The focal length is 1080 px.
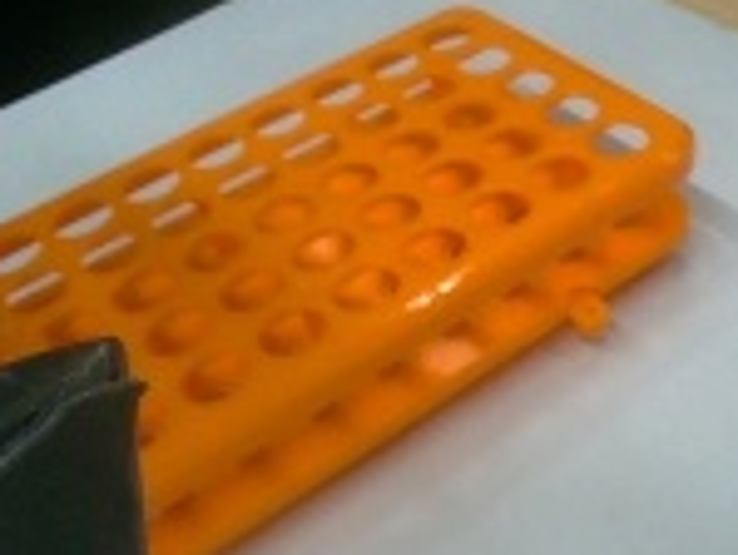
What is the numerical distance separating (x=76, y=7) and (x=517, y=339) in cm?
90.2

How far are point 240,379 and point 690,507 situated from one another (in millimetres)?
121

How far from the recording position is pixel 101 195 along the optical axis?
347 mm

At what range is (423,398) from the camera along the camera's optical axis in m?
0.296

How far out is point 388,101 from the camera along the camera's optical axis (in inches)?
13.99

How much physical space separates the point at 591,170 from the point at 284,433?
113 mm

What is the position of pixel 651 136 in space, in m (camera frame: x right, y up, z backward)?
(0.084, 0.042, -0.311)

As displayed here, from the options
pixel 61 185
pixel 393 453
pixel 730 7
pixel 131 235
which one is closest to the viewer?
pixel 393 453

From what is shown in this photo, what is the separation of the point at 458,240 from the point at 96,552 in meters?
0.223

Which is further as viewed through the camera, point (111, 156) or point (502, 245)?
point (111, 156)

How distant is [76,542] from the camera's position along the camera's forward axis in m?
0.080

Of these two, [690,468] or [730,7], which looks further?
[730,7]

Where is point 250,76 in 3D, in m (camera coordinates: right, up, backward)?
(-0.048, 0.086, -0.480)

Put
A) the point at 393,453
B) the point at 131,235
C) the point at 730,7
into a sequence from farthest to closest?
the point at 730,7, the point at 131,235, the point at 393,453

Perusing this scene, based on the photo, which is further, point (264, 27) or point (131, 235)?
point (264, 27)

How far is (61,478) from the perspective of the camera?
7.8cm

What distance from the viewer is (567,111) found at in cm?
36.0

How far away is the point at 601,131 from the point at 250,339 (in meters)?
0.123

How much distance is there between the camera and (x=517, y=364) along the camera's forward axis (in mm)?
322

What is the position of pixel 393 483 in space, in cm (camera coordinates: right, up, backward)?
(0.8, -5.7, -30.0)

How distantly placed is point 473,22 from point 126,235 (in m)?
0.140

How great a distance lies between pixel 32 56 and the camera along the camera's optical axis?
1088 mm

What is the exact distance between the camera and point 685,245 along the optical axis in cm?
34.3
